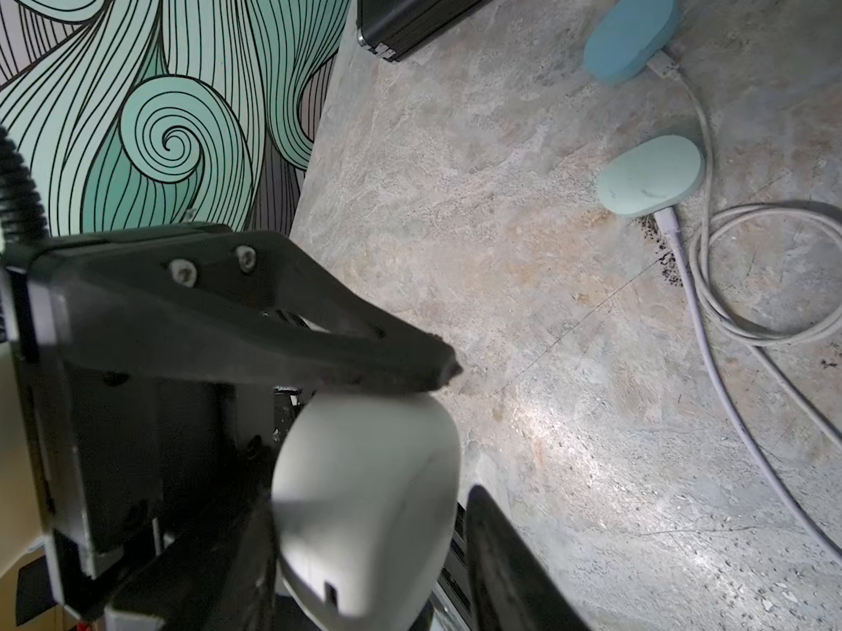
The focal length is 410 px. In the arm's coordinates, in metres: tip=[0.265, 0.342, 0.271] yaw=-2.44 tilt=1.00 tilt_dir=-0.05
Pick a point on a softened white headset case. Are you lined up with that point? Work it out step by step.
Softened white headset case: pixel (361, 484)
Where the gripper would land if it went straight down: (668, 405)
Error right in the picture ≈ 0.014 m (measured in the arm's xy plane; from this camera angle, the point appears left of the landing spot)
Error up in the picture ≈ 0.010 m (measured in the arm's xy plane; from this camera angle, the point appears below the landing spot)
Picture right, in the arm's axes = (cos(yaw), sin(yaw)) = (cos(-2.44), sin(-2.44)) = (-0.764, -0.645)
Picture up, in the arm's axes = (-sin(yaw), cos(yaw)) = (0.645, -0.764)
Move = error right · picture right + error up · picture up = 0.014 · (-0.764, -0.645) + 0.010 · (0.645, -0.764) = (-0.004, -0.017) m
New position = tip + move = (0.265, 0.342) + (-0.004, -0.017) = (0.261, 0.325) m
Length of the move = √((-0.004)² + (-0.017)²) = 0.017 m
Lined up (within 0.02 m)? 0.017 < 0.02, so yes
